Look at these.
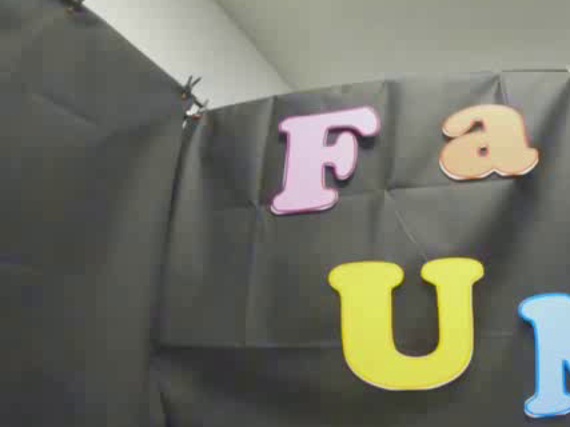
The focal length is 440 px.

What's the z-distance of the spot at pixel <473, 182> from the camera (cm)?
103.0 cm
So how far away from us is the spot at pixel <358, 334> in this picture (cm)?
98.5 cm
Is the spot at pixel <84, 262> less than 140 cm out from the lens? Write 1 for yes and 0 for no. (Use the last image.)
1
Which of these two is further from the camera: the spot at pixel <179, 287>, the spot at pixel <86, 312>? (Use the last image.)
The spot at pixel <179, 287>
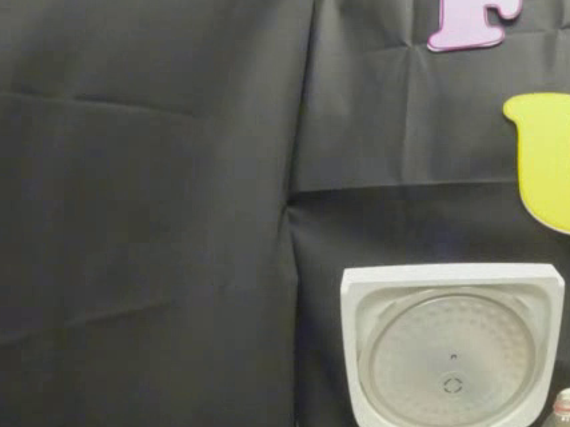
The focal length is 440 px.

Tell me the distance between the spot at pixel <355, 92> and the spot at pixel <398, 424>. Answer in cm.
91.2 cm
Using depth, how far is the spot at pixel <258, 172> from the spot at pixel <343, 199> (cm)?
22.4 cm
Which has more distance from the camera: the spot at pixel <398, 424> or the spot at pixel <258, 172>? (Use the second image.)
The spot at pixel <258, 172>
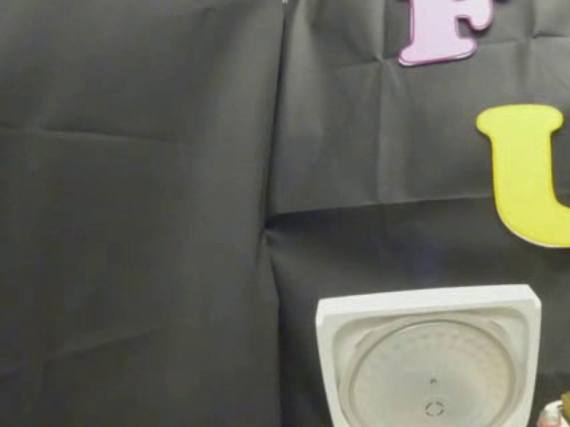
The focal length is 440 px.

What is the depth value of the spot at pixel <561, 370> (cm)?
68.2 cm
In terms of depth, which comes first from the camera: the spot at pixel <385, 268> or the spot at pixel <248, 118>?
The spot at pixel <385, 268>
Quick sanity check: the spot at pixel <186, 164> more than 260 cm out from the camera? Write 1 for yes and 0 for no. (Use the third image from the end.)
0
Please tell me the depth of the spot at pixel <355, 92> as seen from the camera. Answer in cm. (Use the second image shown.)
109.0 cm
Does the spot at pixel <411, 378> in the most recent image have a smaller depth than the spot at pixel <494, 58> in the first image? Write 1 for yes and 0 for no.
1
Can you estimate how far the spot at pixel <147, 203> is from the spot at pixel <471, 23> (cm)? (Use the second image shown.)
89.9 cm
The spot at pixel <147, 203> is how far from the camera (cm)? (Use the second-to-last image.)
82.8 cm
